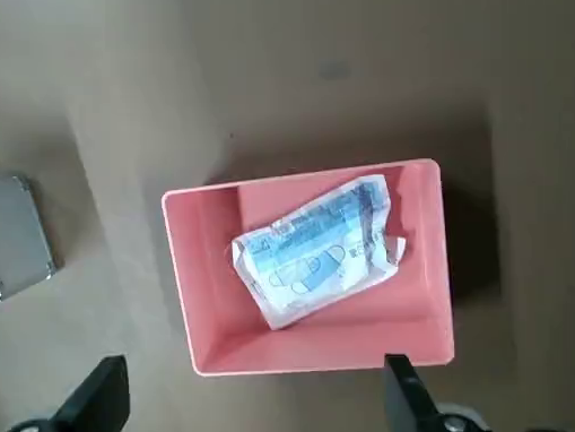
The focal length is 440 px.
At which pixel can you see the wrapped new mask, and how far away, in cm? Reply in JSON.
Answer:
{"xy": [318, 251], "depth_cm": 58.4}

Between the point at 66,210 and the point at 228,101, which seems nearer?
the point at 228,101

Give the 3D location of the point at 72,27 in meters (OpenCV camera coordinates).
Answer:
(-0.302, -0.264, 0.601)

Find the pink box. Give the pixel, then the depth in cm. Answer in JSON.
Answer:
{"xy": [429, 322], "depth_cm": 59.3}

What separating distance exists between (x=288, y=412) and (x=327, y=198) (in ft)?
1.11

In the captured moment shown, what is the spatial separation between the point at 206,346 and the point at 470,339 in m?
0.36

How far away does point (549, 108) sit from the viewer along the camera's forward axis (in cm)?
53.5

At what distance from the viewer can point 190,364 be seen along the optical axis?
0.68 metres

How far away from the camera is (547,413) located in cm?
61.3

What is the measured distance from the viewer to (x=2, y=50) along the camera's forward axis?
62.3 centimetres

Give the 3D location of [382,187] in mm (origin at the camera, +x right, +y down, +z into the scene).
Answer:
(121, -37, 559)

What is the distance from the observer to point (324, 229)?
1.895 ft

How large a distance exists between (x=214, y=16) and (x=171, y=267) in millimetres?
359

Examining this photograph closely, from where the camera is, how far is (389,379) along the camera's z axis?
0.13 metres

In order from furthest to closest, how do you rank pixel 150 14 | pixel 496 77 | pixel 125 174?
pixel 125 174 → pixel 150 14 → pixel 496 77

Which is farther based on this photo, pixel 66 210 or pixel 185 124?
pixel 66 210

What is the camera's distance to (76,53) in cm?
60.8

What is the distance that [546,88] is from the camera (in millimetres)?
532

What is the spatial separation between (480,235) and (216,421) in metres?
0.49
